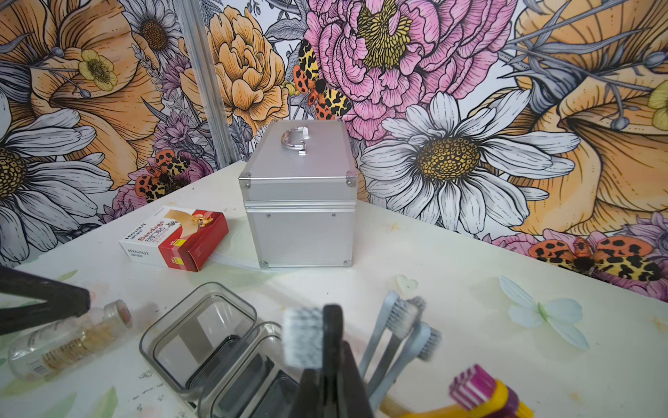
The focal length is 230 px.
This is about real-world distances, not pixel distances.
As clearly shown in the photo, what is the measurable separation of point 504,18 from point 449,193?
25.2 cm

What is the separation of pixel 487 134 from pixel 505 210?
136 mm

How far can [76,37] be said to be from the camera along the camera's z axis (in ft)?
1.393

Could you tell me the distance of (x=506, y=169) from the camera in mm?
391

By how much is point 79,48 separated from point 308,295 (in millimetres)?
594

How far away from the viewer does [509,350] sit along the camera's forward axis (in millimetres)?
297

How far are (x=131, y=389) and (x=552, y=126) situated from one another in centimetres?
62.9

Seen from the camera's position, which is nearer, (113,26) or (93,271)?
(93,271)

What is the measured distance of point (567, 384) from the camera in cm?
27.0

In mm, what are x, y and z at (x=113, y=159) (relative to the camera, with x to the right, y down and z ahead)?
(-483, -124, 527)

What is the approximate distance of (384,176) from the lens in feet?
1.700

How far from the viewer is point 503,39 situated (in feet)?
1.053

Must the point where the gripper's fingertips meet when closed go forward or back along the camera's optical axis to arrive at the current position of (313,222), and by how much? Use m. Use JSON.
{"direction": "forward", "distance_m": 0.250}

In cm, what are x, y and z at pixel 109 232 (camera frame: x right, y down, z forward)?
(-44.5, 2.6, 47.5)

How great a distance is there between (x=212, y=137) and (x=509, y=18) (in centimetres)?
70.6

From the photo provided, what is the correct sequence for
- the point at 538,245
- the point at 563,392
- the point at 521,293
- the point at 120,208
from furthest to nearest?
the point at 120,208, the point at 538,245, the point at 521,293, the point at 563,392

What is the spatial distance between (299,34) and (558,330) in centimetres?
62.4

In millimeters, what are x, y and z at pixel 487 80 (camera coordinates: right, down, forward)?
(239, -192, 349)

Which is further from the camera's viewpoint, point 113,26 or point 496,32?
point 113,26

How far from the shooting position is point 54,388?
0.265 meters

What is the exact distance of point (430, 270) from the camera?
39.7 centimetres

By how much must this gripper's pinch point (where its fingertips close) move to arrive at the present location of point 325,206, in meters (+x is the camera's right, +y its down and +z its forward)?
(-0.003, -0.065, 0.234)

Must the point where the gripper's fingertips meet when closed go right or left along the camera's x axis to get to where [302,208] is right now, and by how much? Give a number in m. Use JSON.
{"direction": "left", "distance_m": 0.036}

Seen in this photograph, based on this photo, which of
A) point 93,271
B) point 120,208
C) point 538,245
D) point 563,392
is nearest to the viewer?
point 563,392

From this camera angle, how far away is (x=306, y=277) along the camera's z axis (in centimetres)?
38.5

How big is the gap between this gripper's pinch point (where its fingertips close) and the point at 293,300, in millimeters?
271

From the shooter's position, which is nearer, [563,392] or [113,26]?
[563,392]
